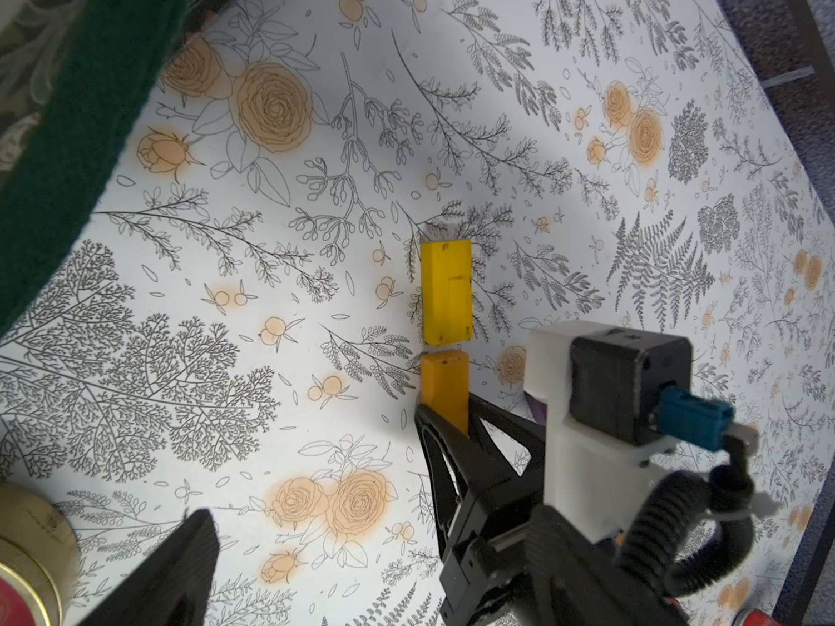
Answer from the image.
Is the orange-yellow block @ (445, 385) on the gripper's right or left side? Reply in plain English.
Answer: The orange-yellow block @ (445, 385) is positioned to the gripper's right.
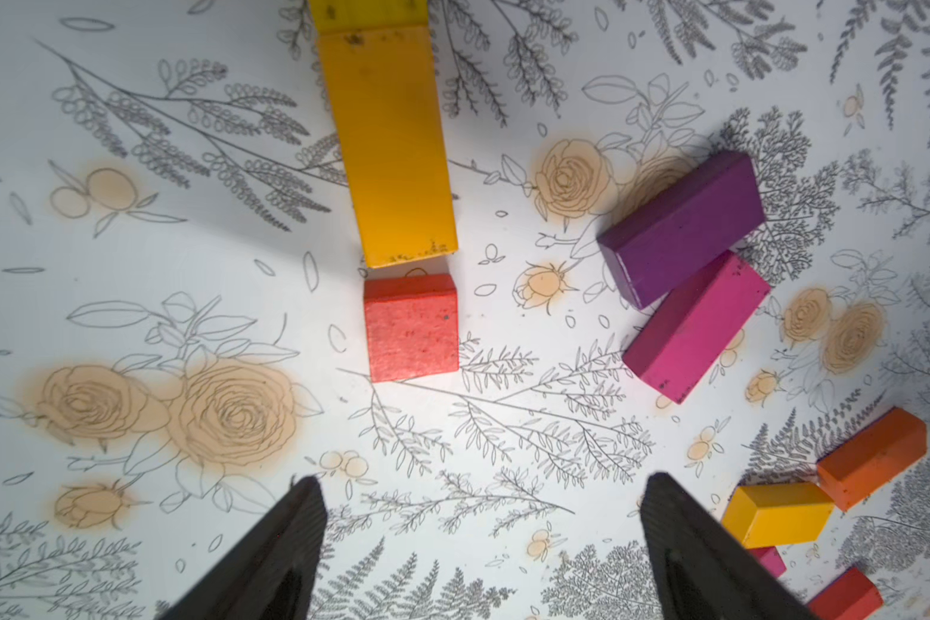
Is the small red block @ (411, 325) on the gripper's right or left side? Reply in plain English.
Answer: The small red block @ (411, 325) is positioned to the gripper's left.
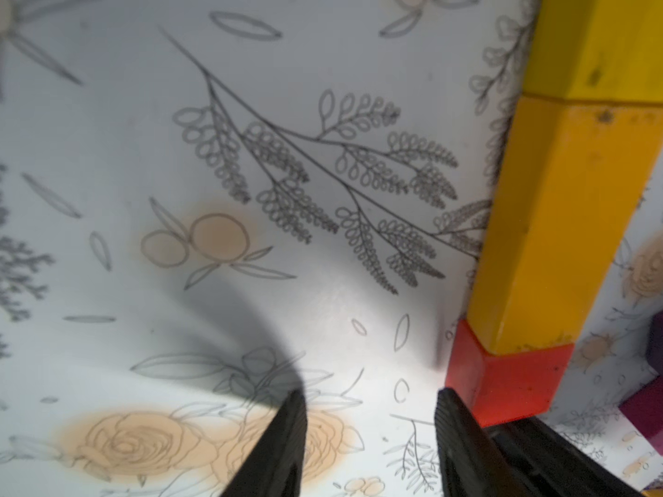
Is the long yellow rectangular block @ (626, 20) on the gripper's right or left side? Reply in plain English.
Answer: The long yellow rectangular block @ (626, 20) is positioned to the gripper's right.
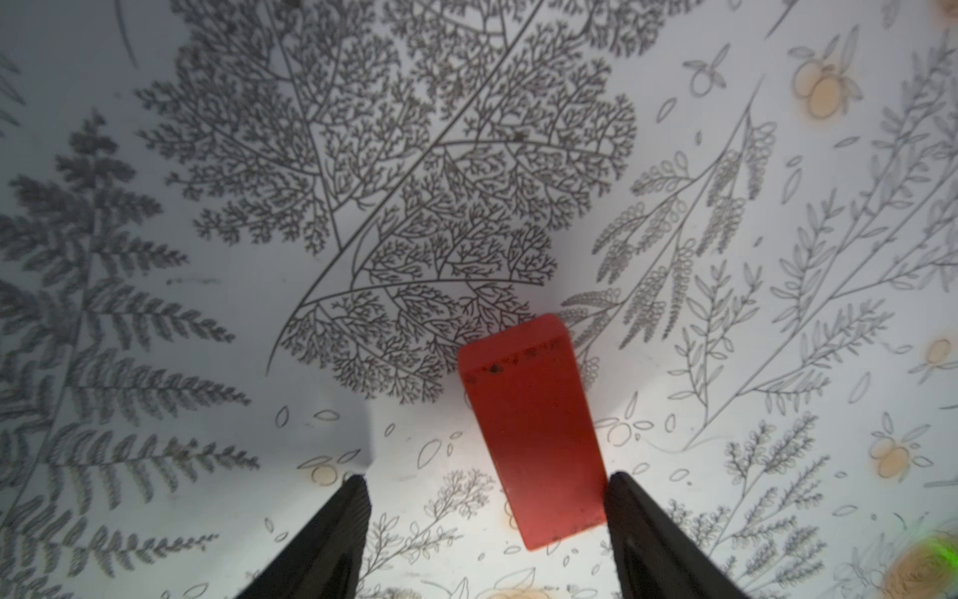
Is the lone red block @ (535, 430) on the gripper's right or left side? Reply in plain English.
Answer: The lone red block @ (535, 430) is positioned to the gripper's right.
